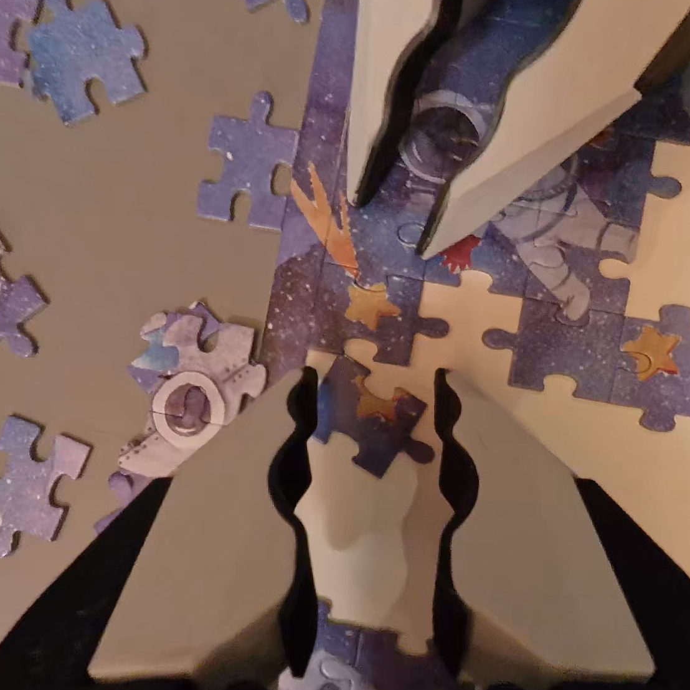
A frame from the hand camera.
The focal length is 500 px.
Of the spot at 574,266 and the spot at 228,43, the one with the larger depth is the spot at 228,43.
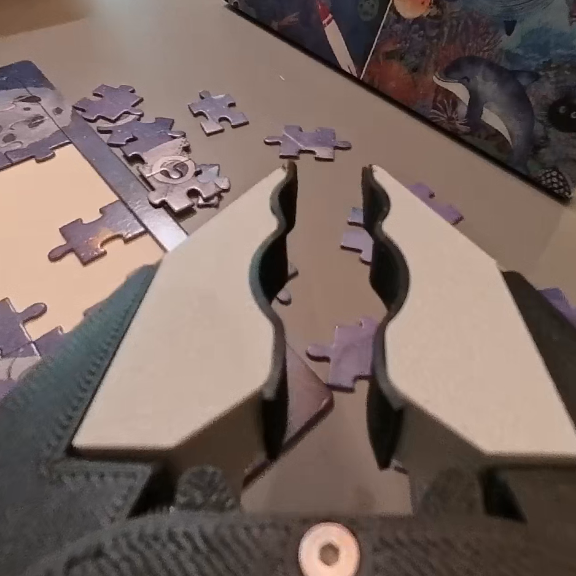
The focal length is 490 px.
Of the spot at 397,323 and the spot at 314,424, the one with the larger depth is the spot at 314,424.
